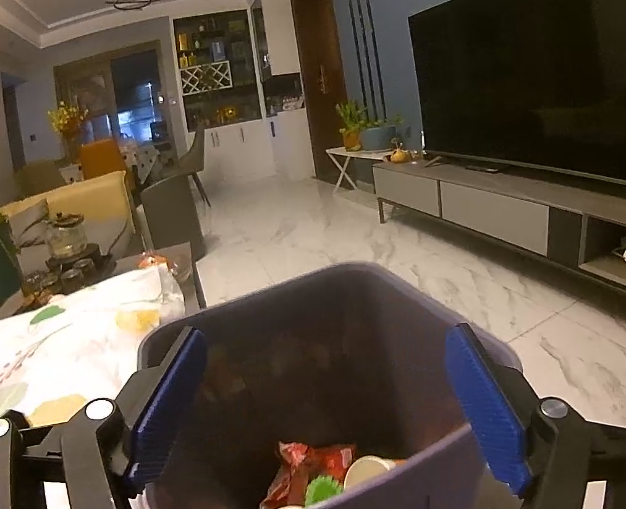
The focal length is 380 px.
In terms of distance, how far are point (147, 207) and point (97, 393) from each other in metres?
1.832

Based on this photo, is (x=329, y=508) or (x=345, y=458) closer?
(x=329, y=508)

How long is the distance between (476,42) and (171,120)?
13.036 feet

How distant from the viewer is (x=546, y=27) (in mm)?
1061

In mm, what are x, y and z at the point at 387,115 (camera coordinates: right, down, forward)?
(549, -1030, 2683)

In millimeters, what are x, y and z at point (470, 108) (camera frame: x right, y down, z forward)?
(760, -701, 1641)

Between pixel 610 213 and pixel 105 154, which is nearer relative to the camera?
pixel 610 213

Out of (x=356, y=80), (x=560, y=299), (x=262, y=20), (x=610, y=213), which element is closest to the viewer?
(x=610, y=213)

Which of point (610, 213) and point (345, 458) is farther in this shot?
point (610, 213)

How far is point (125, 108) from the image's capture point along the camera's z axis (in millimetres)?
4202

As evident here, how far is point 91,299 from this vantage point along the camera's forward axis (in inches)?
18.72

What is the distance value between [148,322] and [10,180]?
4367mm

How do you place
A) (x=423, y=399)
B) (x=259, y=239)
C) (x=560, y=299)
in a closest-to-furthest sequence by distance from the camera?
(x=423, y=399)
(x=560, y=299)
(x=259, y=239)

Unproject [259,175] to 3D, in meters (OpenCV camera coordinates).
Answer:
(-0.694, -1.015, 4.869)

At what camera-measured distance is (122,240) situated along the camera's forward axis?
161.1 centimetres

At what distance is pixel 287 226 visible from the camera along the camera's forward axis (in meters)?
2.684

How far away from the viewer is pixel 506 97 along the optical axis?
4.618 feet

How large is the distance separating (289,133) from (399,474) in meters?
4.488

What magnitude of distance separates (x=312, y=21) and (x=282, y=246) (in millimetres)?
2651

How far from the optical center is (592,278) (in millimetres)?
982

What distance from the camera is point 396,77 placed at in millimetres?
2398

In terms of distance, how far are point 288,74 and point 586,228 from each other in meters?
3.921

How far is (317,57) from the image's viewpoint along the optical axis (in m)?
3.624
